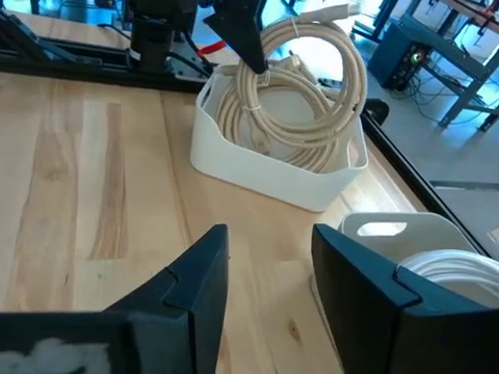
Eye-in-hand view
**You're trying to reach the white bin located at (222, 160). Move left or right?**
left

**What distance along the pointing axis separates the jaws from the white bin located at (222, 160)? No need to be exact. Don't use digits.**
ten inches

